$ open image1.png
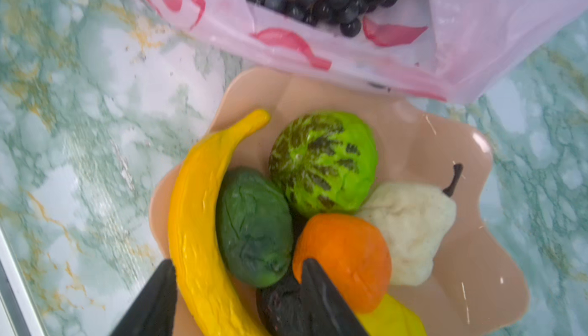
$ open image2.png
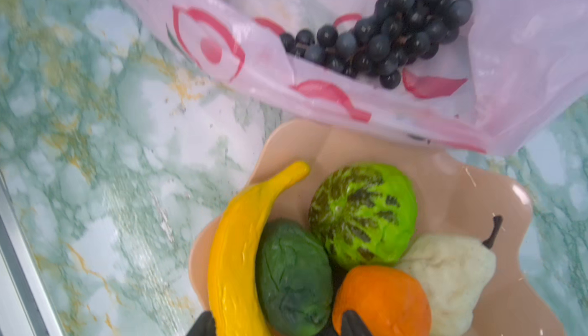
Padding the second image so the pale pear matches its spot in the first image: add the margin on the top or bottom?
Bottom
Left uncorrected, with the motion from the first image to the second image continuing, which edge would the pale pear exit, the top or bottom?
Bottom
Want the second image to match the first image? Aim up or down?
Down
